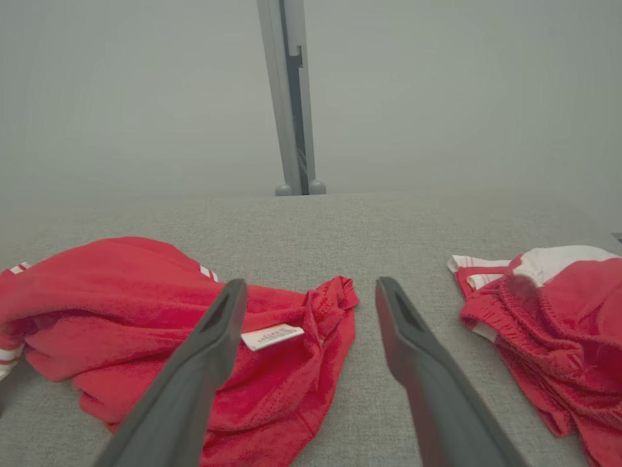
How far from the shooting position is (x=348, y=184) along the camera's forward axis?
0.744 m

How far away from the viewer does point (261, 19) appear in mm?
562

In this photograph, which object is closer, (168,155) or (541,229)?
(541,229)

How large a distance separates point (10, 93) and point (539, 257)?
3.010 feet

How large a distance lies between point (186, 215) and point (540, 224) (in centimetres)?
41.9

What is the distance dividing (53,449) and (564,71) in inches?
33.25

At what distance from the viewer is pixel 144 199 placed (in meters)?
0.768

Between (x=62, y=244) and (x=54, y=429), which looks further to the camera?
(x=62, y=244)

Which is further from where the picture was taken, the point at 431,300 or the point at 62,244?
the point at 62,244

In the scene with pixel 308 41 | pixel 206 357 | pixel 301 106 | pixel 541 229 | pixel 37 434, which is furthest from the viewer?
pixel 301 106

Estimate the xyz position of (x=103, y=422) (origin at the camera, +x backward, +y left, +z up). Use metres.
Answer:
(-0.195, 0.137, -0.124)

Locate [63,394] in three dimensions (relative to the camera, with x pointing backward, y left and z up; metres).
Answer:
(-0.212, 0.177, -0.114)

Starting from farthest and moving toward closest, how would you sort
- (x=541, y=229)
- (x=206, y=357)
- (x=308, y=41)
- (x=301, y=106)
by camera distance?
(x=301, y=106)
(x=308, y=41)
(x=541, y=229)
(x=206, y=357)

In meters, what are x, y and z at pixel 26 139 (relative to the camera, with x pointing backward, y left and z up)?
(-0.682, 0.617, 0.204)

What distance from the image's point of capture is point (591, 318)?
211mm

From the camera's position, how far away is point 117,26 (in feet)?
1.856

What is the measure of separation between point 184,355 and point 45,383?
239mm

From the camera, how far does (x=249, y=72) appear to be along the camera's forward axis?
61.0 cm

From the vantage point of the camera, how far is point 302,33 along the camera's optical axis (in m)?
0.578

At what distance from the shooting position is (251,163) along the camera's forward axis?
2.334 ft

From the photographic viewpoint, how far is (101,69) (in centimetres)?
60.5

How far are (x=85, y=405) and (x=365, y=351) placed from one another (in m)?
0.177
